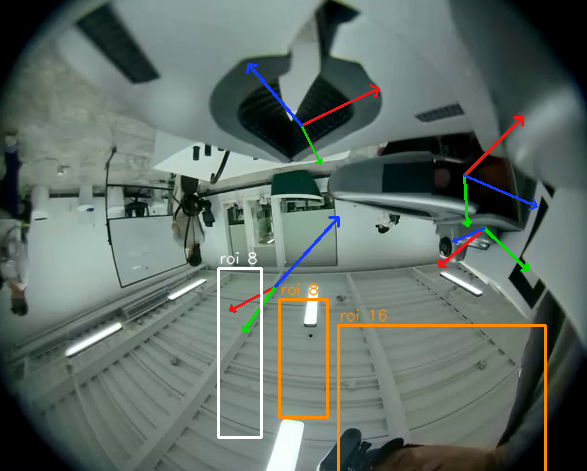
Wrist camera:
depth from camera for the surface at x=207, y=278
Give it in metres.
4.11 metres
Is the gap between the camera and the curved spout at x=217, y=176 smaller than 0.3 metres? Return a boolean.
false
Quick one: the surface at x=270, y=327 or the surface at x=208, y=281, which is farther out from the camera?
the surface at x=208, y=281
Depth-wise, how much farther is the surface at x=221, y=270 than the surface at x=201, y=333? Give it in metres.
2.61 metres
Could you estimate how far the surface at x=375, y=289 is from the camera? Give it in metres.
2.90 metres
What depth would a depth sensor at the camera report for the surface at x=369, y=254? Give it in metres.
3.54 metres
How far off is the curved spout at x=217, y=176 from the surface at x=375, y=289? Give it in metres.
3.54 metres
